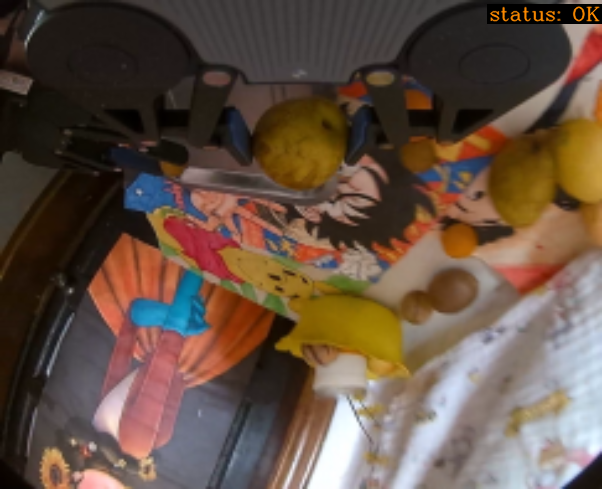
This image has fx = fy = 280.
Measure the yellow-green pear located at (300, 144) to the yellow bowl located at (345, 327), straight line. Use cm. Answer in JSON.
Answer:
{"estimate_cm": 30}
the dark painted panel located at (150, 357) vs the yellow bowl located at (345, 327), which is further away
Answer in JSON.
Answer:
{"estimate": "dark painted panel"}
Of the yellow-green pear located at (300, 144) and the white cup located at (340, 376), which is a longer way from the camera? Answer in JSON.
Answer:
{"estimate": "white cup"}
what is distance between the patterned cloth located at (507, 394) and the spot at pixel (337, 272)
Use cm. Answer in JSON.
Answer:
{"estimate_cm": 25}
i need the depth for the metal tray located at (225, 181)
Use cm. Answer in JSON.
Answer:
{"estimate_cm": 28}
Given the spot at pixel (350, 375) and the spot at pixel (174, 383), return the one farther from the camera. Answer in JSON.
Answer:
{"estimate": "spot at pixel (174, 383)"}
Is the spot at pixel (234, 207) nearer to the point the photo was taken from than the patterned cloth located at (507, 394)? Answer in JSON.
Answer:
{"estimate": false}
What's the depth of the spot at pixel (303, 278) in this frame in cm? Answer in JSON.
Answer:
{"estimate_cm": 43}
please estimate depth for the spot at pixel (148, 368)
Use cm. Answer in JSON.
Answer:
{"estimate_cm": 62}
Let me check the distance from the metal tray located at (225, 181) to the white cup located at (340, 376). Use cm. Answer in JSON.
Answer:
{"estimate_cm": 29}
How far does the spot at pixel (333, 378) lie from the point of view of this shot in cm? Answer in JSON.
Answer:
{"estimate_cm": 34}
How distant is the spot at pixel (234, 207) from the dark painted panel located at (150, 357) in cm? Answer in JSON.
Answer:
{"estimate_cm": 60}
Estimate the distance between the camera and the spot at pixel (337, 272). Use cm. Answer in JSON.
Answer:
{"estimate_cm": 36}
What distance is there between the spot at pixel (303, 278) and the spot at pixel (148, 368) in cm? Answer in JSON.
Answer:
{"estimate_cm": 56}
